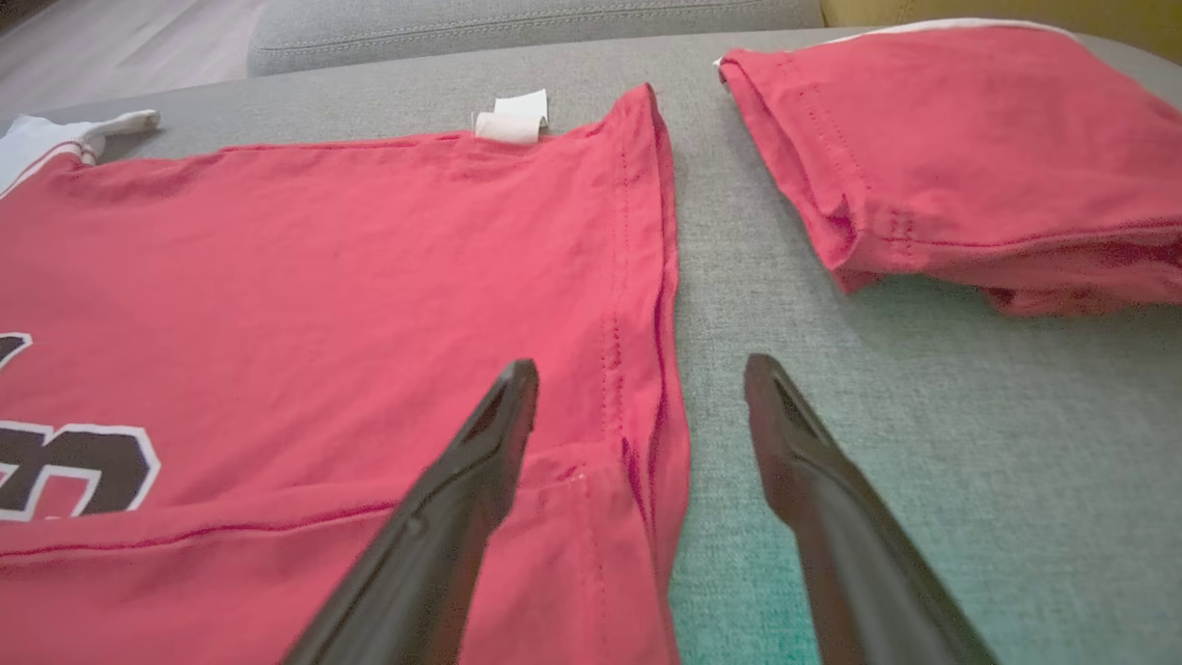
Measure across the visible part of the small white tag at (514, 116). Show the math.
True span ≈ 2.9 cm
Edge pixels: (477, 116), (546, 116)
Span in pixels = 546 - 477 = 69 px
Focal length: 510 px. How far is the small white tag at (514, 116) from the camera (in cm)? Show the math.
Distance = focal length × true span / span in pixels = 510 × 2.9 / 69 = 21.4 cm
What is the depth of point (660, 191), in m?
0.181
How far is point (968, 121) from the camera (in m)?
0.150
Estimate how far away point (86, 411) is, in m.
0.150
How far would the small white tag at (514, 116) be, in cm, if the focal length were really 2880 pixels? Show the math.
Distance = focal length × true span / span in pixels = 2880 × 2.9 / 69 = 121.0 cm
